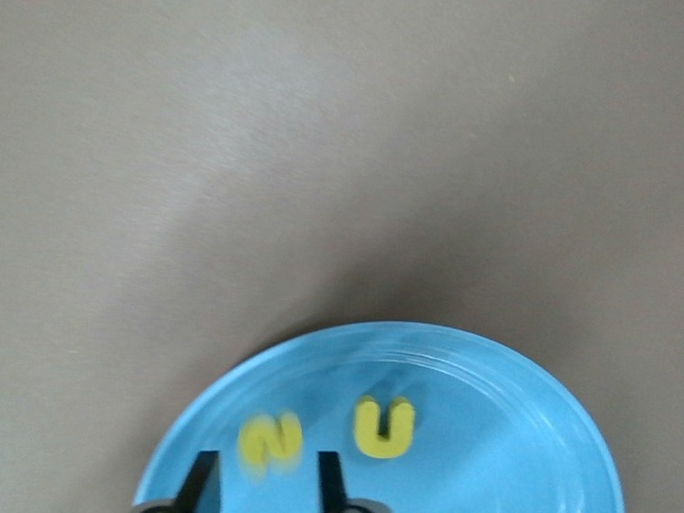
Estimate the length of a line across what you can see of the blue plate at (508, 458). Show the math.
Actual size ≈ 17.4 cm
Edges: (154, 454), (610, 454)
Size in pixels = 610 − 154 = 456 px
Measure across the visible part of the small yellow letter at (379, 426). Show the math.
Actual size ≈ 2.4 cm
Edges: (354, 426), (412, 428)
Size in pixels = √((412 − 354)² + (428 − 426)²) = 58 px
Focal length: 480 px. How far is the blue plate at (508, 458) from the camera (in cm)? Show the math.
Depth = focal length × actual size / size in pixels = 480 × 17.4 / 456 = 18.3 cm
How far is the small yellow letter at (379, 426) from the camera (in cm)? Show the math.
Depth = focal length × actual size / size in pixels = 480 × 2.4 / 58 = 19.9 cm
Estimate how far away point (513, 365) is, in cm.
17.4
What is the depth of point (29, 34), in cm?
16.9
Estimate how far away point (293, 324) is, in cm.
19.2
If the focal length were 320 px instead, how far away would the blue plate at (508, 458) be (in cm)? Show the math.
Depth = focal length × actual size / size in pixels = 320 × 17.4 / 456 = 12.2 cm
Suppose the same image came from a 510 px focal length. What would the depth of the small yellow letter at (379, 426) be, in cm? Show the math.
Depth = focal length × actual size / size in pixels = 510 × 2.4 / 58 = 21.1 cm
